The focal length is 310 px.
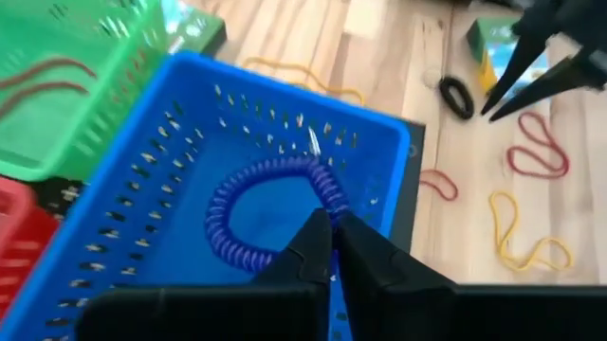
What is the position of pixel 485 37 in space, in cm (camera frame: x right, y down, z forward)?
(22.2, -16.9, 37.8)

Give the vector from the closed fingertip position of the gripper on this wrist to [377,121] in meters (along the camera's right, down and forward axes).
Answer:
(0.021, -0.042, 0.024)

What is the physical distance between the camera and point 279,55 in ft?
1.234

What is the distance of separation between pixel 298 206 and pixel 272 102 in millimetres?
60

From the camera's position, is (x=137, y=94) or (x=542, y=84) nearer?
(x=137, y=94)

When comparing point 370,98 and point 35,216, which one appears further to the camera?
point 370,98

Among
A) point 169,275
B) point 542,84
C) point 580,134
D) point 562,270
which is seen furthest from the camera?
point 580,134

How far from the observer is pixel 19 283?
4.85 inches

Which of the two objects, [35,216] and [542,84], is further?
[542,84]

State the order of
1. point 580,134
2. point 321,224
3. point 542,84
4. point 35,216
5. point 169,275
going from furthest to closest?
point 580,134 > point 542,84 > point 169,275 > point 35,216 > point 321,224

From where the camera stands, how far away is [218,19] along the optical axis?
354 millimetres

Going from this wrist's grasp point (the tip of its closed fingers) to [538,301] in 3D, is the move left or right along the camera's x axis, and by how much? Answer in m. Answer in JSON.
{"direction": "right", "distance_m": 0.016}

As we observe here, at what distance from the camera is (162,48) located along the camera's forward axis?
179 mm

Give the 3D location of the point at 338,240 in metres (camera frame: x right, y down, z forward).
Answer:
(0.009, 0.020, 0.090)

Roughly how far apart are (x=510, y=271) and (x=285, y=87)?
312 millimetres

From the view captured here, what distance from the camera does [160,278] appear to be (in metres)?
0.154

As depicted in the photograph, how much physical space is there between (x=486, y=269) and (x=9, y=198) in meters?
0.363

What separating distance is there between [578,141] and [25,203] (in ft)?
1.662

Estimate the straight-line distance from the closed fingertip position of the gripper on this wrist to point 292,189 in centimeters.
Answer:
7.0

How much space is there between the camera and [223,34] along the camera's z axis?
36.6 centimetres

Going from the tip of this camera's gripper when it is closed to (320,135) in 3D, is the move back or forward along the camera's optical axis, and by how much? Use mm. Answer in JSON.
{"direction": "forward", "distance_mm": 45}

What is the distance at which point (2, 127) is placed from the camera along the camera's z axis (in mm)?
175

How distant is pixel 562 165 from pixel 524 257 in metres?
0.127

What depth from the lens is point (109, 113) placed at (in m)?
0.144

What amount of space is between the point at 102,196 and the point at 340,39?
35.0 centimetres

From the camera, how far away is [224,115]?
0.537 ft

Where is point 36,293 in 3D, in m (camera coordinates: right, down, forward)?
(-0.091, 0.040, 0.102)
